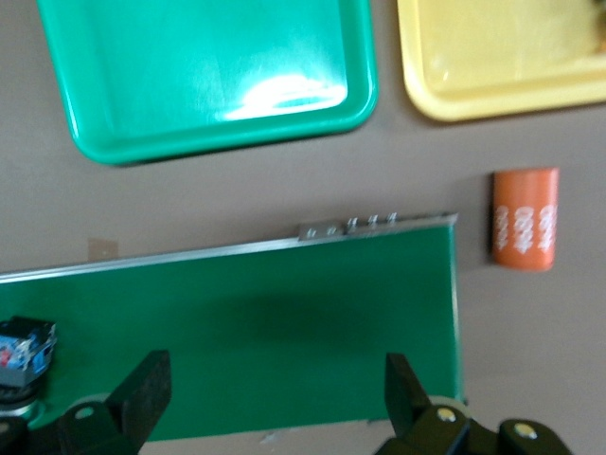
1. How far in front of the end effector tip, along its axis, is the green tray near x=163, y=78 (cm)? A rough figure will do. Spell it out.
seventeen centimetres
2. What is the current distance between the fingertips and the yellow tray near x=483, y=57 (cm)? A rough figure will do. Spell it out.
twenty-nine centimetres
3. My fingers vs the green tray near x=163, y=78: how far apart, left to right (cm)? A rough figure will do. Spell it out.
eleven centimetres left
